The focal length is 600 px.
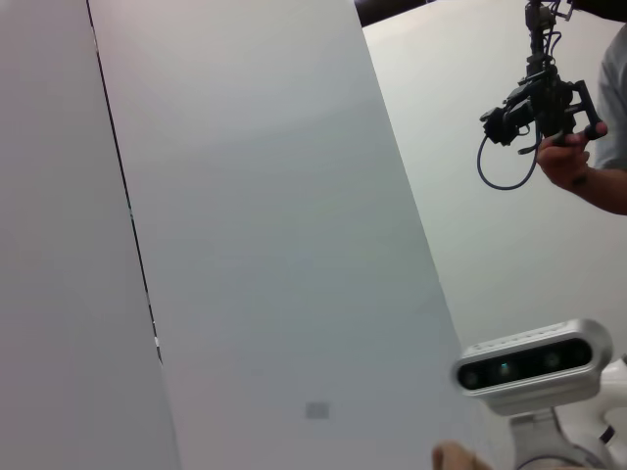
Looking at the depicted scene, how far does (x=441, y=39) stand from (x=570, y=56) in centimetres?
68.9

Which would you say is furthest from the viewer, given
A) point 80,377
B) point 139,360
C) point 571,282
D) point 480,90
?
point 480,90

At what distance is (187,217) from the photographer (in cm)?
87.9

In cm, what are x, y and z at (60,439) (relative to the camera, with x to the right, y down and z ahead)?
(-23.9, 19.6, 58.5)

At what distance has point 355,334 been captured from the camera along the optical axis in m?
0.820

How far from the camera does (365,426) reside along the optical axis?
797 mm

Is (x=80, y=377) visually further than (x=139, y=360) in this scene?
No

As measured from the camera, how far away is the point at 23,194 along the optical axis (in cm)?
66.7

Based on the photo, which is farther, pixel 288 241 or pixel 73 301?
pixel 288 241

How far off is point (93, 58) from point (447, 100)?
6.469 feet

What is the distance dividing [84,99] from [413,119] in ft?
6.674

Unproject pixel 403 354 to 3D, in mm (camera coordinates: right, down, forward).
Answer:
(130, 159, 807)

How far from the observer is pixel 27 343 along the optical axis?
0.593 metres

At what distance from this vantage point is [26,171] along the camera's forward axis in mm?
687

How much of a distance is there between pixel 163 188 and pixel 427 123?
1.968 metres

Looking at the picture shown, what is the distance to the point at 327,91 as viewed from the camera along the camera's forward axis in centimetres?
88.3

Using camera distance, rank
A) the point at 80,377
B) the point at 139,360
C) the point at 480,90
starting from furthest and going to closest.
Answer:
1. the point at 480,90
2. the point at 139,360
3. the point at 80,377

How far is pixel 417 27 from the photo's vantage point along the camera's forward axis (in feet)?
9.705

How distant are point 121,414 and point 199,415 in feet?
0.476

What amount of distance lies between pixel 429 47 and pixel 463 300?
123.8 centimetres

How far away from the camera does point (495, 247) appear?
2.362 meters

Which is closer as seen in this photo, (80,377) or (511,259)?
(80,377)

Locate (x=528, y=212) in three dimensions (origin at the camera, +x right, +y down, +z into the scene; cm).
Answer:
(85.3, -9.5, 231.4)
